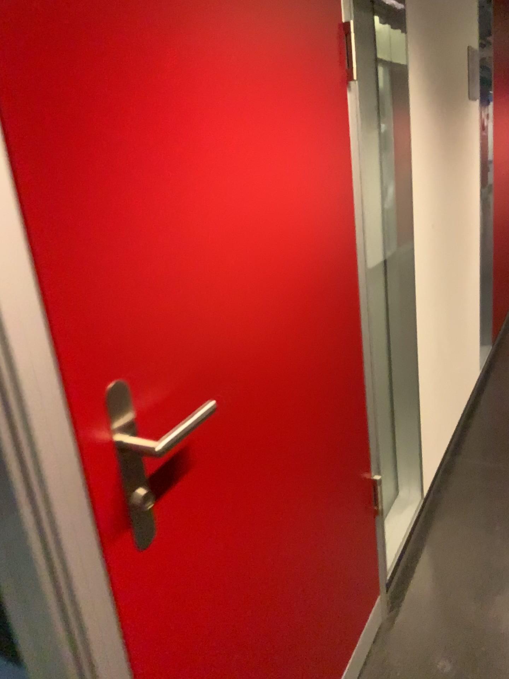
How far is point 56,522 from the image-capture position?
619mm

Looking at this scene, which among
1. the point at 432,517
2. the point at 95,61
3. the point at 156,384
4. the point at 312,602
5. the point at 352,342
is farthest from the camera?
the point at 432,517

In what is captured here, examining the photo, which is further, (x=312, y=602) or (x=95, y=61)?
(x=312, y=602)

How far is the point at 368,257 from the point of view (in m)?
1.81

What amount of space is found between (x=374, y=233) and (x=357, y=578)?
1.03 metres

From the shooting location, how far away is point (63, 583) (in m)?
0.63

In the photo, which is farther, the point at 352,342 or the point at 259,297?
the point at 352,342

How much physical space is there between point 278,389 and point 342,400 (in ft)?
1.16

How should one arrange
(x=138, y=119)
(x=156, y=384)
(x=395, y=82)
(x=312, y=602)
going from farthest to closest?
(x=395, y=82) → (x=312, y=602) → (x=156, y=384) → (x=138, y=119)

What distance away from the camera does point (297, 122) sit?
108 centimetres

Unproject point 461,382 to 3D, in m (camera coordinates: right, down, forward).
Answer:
(1.02, 0.24, 2.78)

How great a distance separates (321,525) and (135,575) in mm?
640

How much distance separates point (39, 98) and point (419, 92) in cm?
164

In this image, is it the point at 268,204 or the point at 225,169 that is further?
the point at 268,204

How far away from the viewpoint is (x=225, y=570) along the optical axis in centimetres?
94

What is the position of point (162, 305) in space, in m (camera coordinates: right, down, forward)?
(-0.12, -0.04, 0.76)

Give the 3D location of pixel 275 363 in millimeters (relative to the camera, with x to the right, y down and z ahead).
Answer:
(42, 58, 1058)

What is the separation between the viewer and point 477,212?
2766mm

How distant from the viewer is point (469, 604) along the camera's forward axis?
1733 millimetres

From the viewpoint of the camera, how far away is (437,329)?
2387 millimetres

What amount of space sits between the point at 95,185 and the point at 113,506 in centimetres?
38

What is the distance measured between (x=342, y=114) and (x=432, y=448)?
1.44m

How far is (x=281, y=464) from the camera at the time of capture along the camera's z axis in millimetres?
1097
